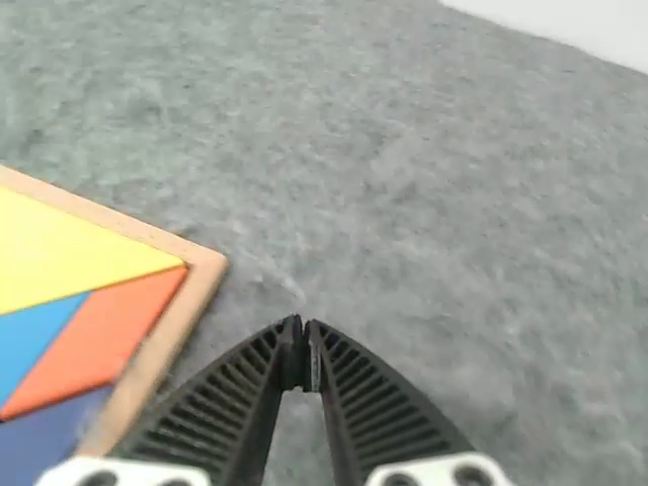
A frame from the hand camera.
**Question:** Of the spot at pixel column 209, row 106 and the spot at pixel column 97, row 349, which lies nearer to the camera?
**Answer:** the spot at pixel column 97, row 349

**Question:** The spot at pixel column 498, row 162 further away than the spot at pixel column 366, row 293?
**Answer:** yes

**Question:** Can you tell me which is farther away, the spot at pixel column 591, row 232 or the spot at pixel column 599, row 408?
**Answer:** the spot at pixel column 591, row 232

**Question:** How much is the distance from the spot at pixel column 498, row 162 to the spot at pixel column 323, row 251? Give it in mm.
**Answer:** 112 millimetres

